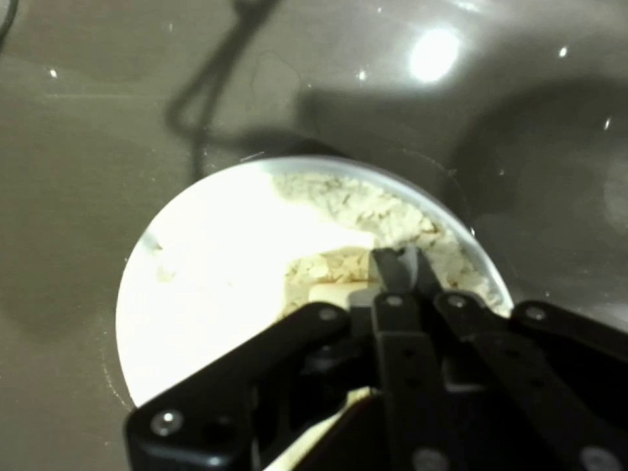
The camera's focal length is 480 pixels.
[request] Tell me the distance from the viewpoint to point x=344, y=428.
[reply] 0.087 metres
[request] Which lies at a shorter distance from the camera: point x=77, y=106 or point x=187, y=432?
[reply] point x=187, y=432
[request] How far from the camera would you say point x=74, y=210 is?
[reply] 0.279 metres
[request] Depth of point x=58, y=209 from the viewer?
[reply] 0.282 metres
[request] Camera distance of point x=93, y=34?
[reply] 0.250 metres
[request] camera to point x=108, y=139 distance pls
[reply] 0.263 metres
